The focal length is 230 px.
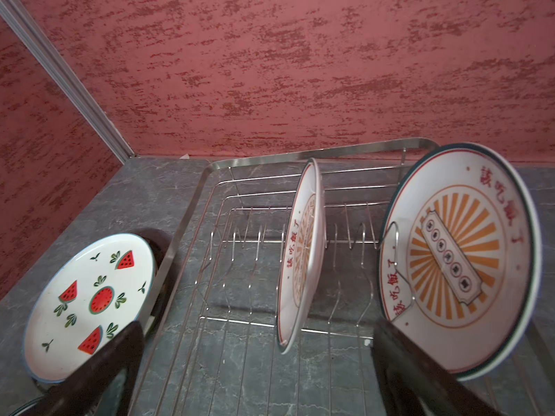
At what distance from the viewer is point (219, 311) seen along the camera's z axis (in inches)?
12.96

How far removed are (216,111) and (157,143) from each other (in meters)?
0.25

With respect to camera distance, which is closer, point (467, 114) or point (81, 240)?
point (467, 114)

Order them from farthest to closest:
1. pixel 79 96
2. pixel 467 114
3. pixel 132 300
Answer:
pixel 79 96, pixel 467 114, pixel 132 300

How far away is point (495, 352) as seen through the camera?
0.498 ft

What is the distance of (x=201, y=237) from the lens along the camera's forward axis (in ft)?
1.37

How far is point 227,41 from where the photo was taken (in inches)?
14.58

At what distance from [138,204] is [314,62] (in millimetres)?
455

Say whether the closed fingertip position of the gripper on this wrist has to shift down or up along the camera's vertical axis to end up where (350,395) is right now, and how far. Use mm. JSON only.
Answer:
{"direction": "down", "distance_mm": 132}

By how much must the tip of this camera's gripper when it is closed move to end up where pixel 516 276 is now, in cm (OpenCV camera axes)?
(15.6, -0.9, 6.5)

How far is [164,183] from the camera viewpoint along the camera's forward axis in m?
0.54

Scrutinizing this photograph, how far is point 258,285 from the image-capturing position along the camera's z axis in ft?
1.12

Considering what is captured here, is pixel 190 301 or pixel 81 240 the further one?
pixel 81 240

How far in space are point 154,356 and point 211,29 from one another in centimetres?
46.7

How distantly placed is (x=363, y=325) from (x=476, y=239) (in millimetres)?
150

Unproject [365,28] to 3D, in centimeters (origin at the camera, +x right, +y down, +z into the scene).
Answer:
(11.4, -22.2, 31.7)

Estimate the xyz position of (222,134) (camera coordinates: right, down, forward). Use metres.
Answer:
(-0.132, -0.161, 0.533)

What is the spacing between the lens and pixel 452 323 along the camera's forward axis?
202 millimetres

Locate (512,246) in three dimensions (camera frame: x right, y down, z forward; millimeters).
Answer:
(149, 23, 166)

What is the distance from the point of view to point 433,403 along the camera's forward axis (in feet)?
0.23

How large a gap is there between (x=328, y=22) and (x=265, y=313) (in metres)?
0.38

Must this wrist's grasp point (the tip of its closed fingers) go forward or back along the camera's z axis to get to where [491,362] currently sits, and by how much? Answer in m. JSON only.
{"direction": "forward", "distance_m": 0.056}

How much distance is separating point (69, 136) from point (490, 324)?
0.81m

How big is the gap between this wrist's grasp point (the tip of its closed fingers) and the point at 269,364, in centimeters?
22.4

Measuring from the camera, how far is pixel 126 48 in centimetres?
42.6

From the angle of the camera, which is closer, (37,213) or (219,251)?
(219,251)

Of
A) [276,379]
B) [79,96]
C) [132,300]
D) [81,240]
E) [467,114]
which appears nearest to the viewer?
[276,379]
